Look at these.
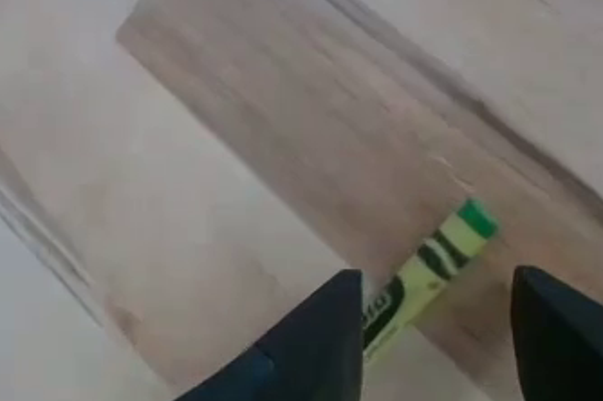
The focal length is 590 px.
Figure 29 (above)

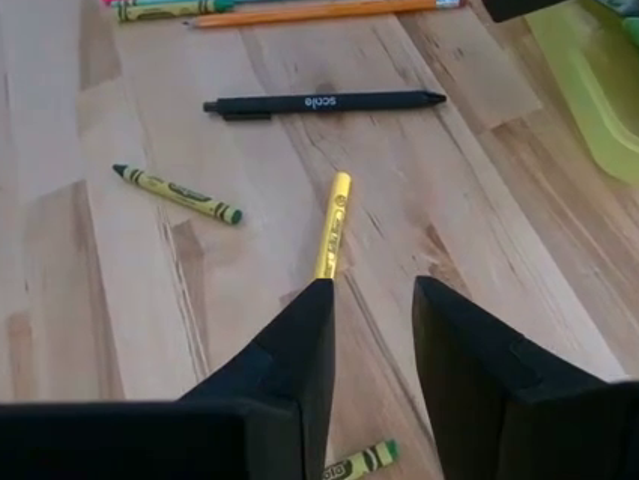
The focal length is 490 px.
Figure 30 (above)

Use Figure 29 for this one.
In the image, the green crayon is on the right.
